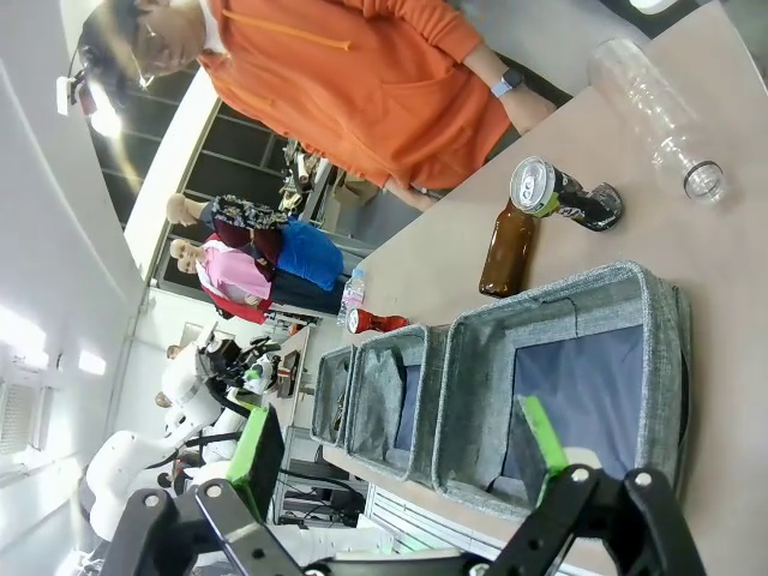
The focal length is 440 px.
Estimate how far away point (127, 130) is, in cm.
480.2
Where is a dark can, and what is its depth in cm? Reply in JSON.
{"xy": [543, 191], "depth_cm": 38.8}
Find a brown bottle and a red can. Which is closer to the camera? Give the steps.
Brown bottle: at (505, 261), depth ≈ 55.9 cm
Red can: at (361, 321), depth ≈ 85.0 cm
Depths: 55.9 < 85.0
Closer: brown bottle
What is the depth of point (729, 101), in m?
0.300
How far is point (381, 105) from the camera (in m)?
0.745
